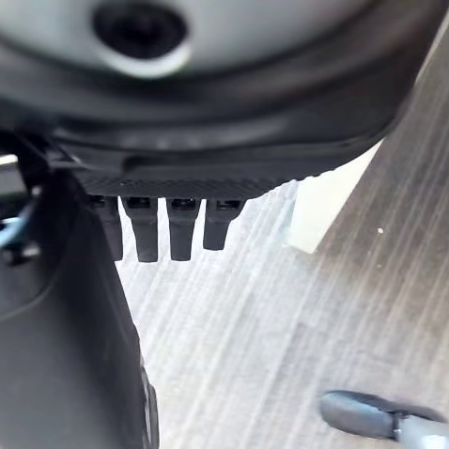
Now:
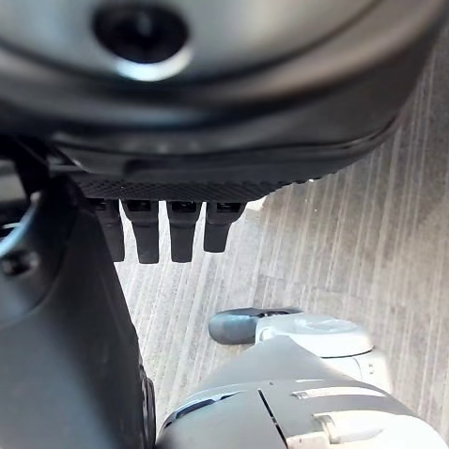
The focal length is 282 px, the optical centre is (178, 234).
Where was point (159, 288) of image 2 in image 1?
[195, 311]
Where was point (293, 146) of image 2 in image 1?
on the gripper
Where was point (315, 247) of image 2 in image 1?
[370, 306]
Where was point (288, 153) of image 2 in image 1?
on the gripper
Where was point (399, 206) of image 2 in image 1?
out of view
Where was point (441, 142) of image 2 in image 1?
out of view
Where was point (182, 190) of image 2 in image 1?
on the gripper
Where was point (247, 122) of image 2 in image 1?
on the gripper
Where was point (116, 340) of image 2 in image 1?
on the gripper
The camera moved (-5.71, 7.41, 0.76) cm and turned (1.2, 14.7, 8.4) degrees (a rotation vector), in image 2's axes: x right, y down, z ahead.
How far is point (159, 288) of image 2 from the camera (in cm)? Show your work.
In image 1: (195, 311)
Lens distortion: small
Without the rotation = (195, 311) rotated by (-1.2, -14.7, -8.4) degrees = (134, 320)
Shift in y = 320 − 288 = 32 px
Pixels from centre = 320 − 234 = 86 px
Depth = (focal length × move down − pixels from centre × move ahead) / shift = (282 × 7.41 − 86 × 0.76) / 32 = (2089.62 − 65.36) / 32 = 2024.26 / 32 = 63.3 cm
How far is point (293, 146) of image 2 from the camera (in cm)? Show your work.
In image 1: it moves with the camera, so can't triangulate
Estimated depth ≈ 5.8 cm
